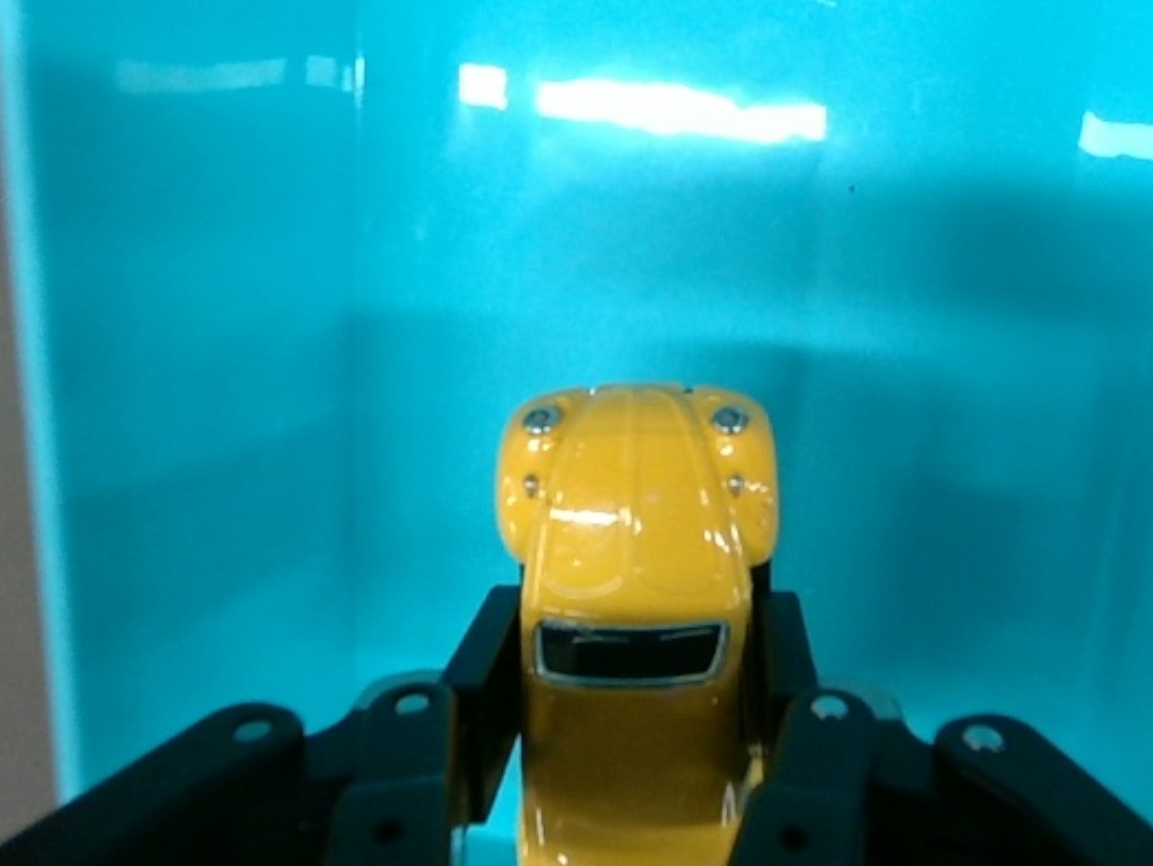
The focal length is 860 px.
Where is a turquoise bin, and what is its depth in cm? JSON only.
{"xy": [961, 135], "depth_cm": 22.1}
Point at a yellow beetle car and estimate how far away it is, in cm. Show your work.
Location: (637, 489)
Edges: (522, 625), (747, 625)
Span in the image = 747 - 522 = 225 px
Real span ≈ 3.5 cm
Depth = focal length · real span / span in the image = 860 · 3.5 / 225 = 13.4 cm
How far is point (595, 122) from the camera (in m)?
0.23
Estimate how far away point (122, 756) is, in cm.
17.7
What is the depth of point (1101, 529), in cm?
23.6
